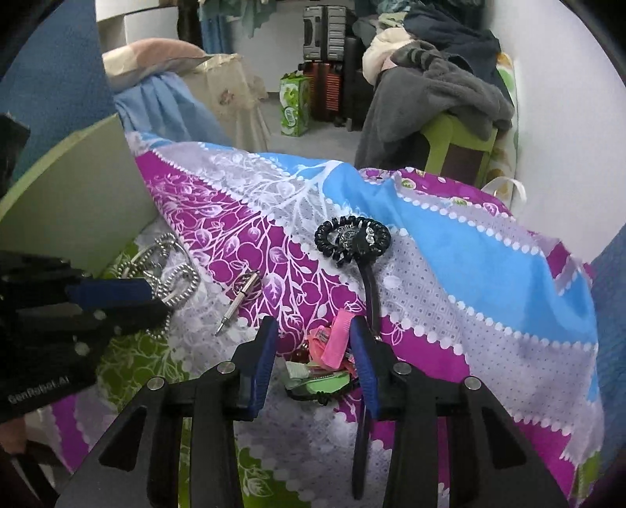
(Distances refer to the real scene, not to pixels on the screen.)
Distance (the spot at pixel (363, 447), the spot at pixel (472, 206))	0.20 m
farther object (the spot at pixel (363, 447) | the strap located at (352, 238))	The strap located at (352, 238)
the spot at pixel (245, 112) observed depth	0.63 m
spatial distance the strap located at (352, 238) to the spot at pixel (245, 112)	0.69 m
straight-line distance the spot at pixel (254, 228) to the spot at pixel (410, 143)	0.51 m
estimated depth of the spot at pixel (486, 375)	0.11 m
